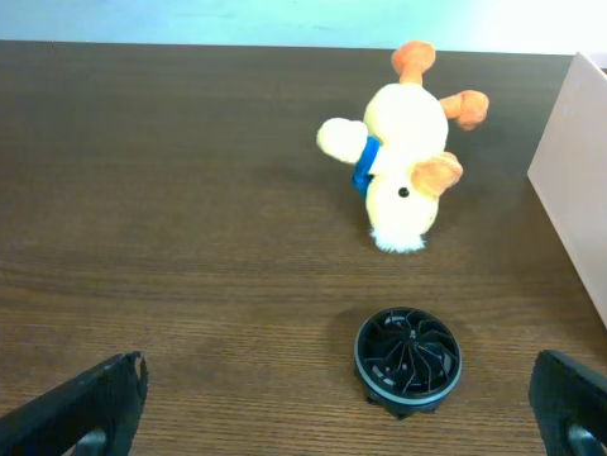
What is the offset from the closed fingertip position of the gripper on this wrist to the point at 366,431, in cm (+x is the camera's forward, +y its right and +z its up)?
(9.7, 2.2, -6.2)

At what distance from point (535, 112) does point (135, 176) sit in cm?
39.0

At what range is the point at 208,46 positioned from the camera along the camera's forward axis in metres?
0.561

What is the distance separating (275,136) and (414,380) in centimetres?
26.6

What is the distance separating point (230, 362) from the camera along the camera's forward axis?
0.222 m

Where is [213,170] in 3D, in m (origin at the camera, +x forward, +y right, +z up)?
(0.352, -0.075, 0.048)

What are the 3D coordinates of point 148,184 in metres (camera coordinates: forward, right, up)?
(0.341, -0.123, 0.035)

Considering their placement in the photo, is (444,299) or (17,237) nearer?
(444,299)

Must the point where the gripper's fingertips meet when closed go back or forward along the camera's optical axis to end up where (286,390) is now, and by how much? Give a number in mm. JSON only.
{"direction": "forward", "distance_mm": 114}

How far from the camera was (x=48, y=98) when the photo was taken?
1.516 feet

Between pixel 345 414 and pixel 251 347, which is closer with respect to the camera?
pixel 345 414

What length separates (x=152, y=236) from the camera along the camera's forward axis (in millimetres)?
297

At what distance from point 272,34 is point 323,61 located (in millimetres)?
91

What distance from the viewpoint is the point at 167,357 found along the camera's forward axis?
0.227 m

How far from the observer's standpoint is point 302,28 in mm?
540

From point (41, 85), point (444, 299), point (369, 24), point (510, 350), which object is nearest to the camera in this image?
point (510, 350)

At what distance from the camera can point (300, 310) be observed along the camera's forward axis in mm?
244

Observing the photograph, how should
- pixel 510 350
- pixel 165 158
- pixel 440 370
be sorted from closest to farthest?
1. pixel 440 370
2. pixel 510 350
3. pixel 165 158

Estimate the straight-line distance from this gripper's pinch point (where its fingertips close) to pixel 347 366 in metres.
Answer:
0.129

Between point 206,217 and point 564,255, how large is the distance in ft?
0.832

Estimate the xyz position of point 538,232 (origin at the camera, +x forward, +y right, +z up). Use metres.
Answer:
(0.280, 0.168, -0.003)

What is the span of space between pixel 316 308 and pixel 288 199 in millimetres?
104

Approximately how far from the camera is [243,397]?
0.684ft

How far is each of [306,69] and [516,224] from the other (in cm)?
32.1

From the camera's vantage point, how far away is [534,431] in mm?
185

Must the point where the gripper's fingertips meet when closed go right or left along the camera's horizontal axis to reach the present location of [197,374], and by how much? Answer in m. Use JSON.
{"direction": "left", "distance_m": 0.062}

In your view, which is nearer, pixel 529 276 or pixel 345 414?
pixel 345 414
